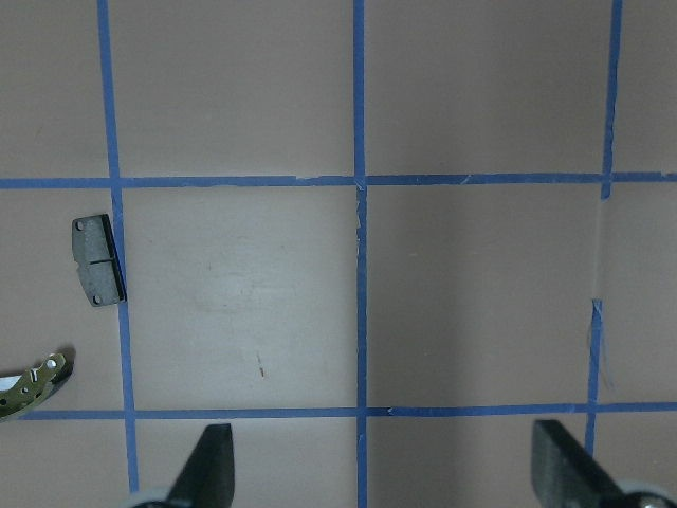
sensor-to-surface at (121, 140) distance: 18.6 inches
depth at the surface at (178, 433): 20.1 inches
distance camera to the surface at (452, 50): 18.3 inches
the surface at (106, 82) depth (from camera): 18.3 inches
